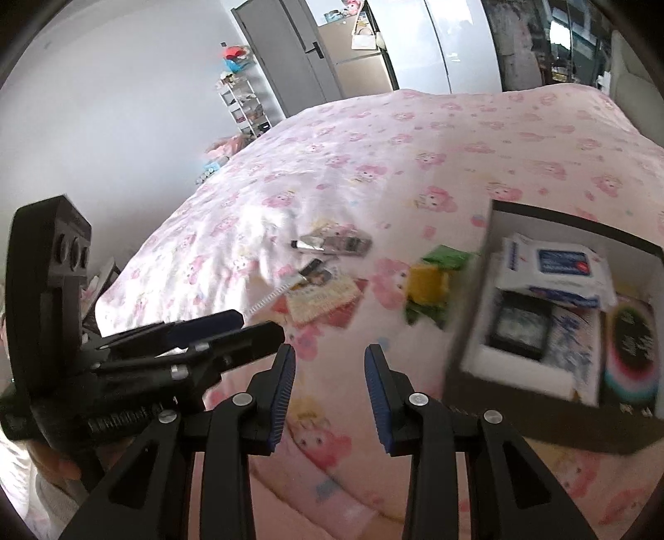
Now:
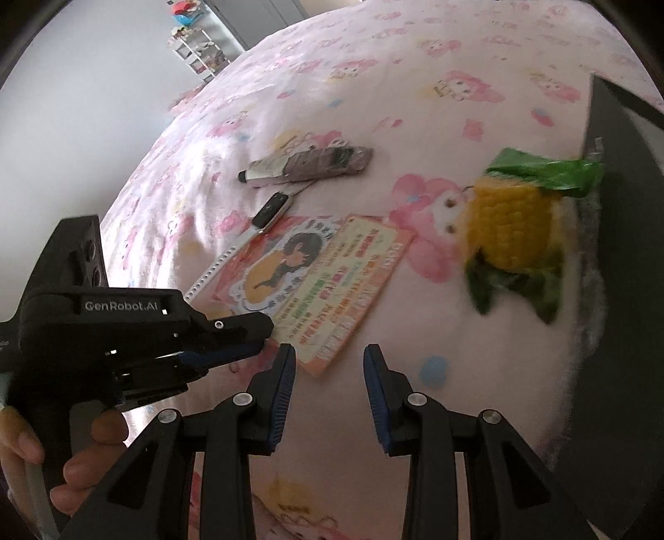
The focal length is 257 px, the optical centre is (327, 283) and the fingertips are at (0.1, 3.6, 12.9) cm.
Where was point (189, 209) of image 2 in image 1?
[255, 257]
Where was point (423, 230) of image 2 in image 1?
[387, 286]
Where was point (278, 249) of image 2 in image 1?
[311, 288]
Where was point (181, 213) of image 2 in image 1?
[248, 257]
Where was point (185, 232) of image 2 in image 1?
[253, 270]
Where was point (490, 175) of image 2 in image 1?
[420, 261]
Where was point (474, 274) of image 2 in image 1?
[408, 307]
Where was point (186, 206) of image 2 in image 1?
[252, 254]
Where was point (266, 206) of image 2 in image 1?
[308, 265]
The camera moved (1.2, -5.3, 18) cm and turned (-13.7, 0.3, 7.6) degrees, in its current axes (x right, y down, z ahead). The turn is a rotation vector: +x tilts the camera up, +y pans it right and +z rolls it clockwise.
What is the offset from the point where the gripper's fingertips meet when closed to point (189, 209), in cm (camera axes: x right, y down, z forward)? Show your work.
Match in image 1: (255, 257)
Lens distortion: too large to triangulate
Estimated depth ~ 26.6 cm
Right of the camera ~ -16.5 cm
Down from the camera ~ -8.8 cm
From the fingertips = (right, down, depth) - fingertips = (-16.5, -8.8, 26.6) - (0.1, 3.6, 12.9) = (-16.6, -12.4, 13.7) cm
Between the fingers? no
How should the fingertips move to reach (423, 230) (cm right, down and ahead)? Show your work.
Match in image 1: (387, 286)
Lens distortion: too large to triangulate
Estimated depth ~ 15.6 cm
Right of the camera ~ 6.2 cm
Down from the camera ~ -3.4 cm
From the fingertips = (right, down, depth) - fingertips = (6.2, -3.4, 15.6) - (0.1, 3.6, 12.9) = (6.1, -7.0, 2.7) cm
Between the fingers? no
